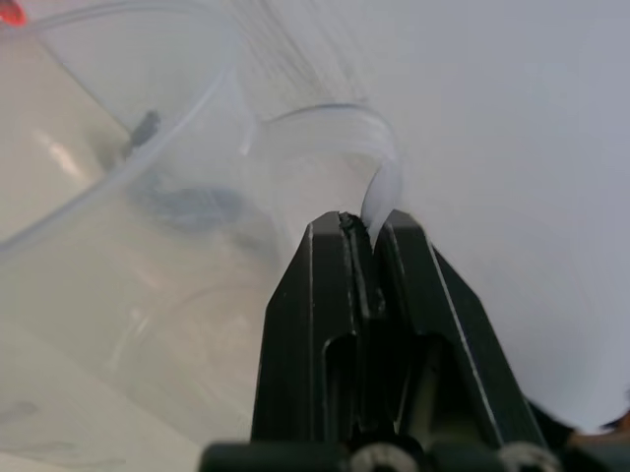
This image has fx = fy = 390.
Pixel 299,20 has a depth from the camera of 46.5 centimeters.
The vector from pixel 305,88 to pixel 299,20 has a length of 7.9 centimeters.
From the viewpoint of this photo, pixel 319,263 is 6.6 centimeters away.
